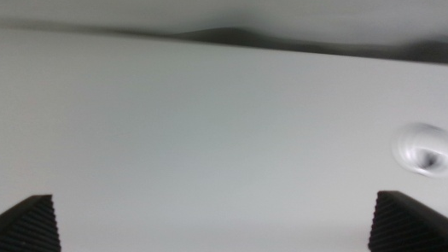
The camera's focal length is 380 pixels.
Prompt: To grab the round fitting near x=427, y=149, do I steer left or right?
Response: right

Prompt: Forward distance along the gripper's axis, fingertips to the round fitting near x=427, y=149? No need to be exact.
Response: 11 inches

